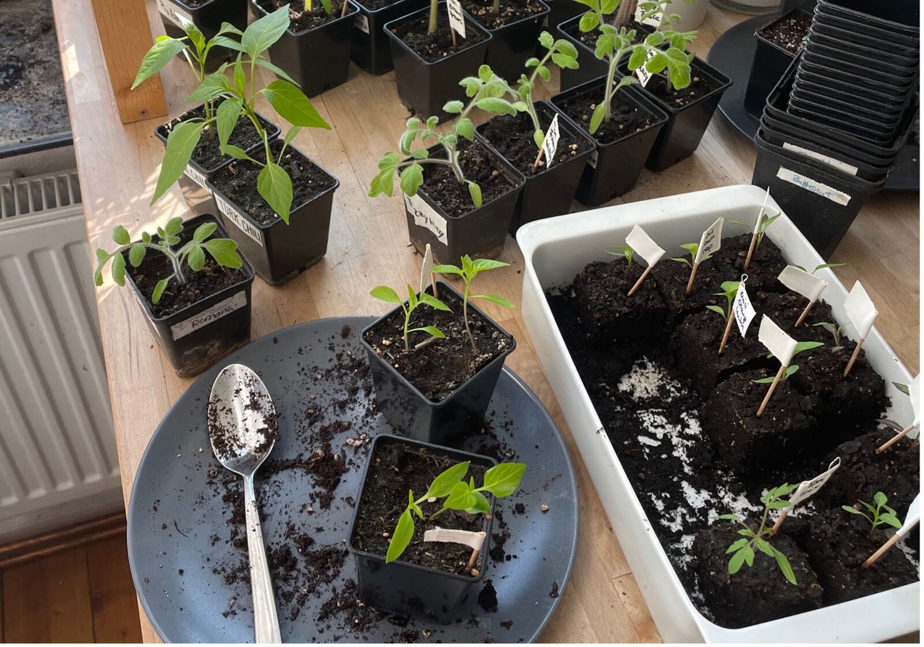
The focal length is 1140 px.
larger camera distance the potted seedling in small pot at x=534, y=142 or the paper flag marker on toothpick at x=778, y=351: potted seedling in small pot
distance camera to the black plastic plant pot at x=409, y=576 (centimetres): 55
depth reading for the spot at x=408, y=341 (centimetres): 62
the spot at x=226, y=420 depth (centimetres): 63
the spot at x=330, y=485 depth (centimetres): 63
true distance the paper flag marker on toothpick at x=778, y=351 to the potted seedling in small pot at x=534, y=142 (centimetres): 22
